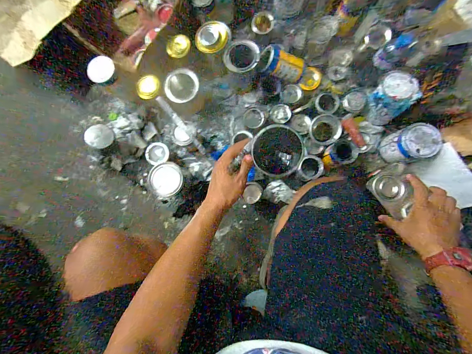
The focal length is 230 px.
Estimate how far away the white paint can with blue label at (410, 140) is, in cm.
73.9
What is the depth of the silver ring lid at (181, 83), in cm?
74.2
